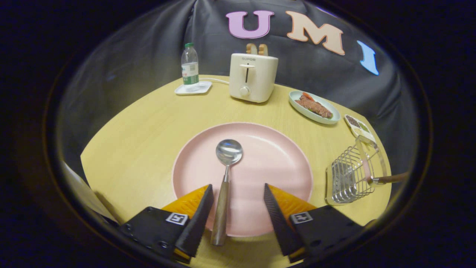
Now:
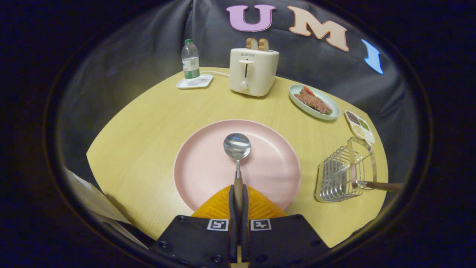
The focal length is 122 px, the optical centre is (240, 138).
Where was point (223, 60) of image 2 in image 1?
[222, 68]
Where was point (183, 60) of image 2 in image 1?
[183, 65]
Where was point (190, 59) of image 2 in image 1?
[190, 64]
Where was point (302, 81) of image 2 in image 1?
[300, 88]
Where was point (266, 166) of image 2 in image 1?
[273, 172]
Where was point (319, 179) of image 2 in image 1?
[329, 182]
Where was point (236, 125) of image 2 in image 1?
[238, 129]
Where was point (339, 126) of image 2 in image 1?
[340, 130]
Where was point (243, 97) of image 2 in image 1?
[244, 104]
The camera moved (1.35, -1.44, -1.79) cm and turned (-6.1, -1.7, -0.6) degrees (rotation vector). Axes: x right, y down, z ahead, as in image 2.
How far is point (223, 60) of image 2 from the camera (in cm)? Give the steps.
Match in image 1: (222, 68)
Lens distortion: too large to triangulate
Estimated depth ~ 60.1 cm
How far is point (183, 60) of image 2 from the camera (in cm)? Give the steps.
Match in image 1: (183, 65)
Lens distortion: too large to triangulate
Estimated depth ~ 32.2 cm
